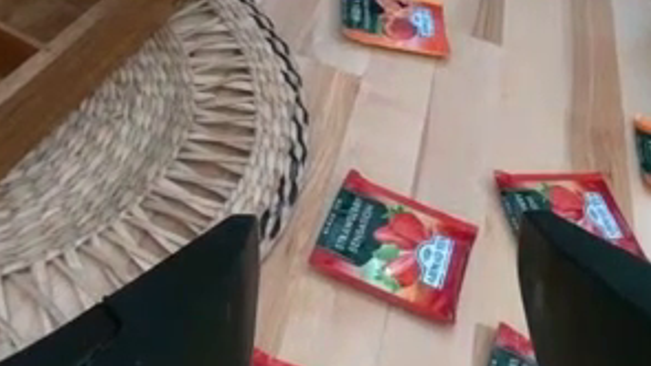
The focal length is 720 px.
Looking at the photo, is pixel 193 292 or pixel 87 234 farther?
pixel 87 234

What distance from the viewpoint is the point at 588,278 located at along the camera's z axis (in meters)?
0.083

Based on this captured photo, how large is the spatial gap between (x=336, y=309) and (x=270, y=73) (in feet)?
0.509

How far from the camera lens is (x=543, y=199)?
16.32 inches

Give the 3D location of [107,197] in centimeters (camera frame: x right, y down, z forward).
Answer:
(-10.5, 0.6, 34.6)

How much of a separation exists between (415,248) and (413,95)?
12.0 cm

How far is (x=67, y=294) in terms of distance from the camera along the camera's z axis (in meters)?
0.312

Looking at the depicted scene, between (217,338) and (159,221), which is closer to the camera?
(217,338)

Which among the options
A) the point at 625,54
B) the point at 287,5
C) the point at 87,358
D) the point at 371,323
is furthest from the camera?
the point at 625,54

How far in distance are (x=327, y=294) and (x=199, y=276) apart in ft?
0.872

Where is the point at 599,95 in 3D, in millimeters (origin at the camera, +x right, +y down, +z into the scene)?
(193, -62, 500)

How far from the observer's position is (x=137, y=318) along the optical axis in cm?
7.4

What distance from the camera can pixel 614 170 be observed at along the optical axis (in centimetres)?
45.2

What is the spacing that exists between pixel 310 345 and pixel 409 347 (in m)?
0.047

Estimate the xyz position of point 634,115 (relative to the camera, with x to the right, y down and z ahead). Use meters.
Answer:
(0.216, -0.047, 0.497)

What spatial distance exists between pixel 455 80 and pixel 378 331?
0.656 feet

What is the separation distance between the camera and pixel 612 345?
3.13 inches

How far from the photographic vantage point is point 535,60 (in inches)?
20.04

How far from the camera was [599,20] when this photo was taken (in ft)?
1.864

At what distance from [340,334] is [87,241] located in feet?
0.404

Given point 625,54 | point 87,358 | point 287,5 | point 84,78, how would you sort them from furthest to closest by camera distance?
point 625,54
point 287,5
point 84,78
point 87,358

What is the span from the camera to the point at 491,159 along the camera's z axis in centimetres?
43.0

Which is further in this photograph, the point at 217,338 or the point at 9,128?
the point at 9,128
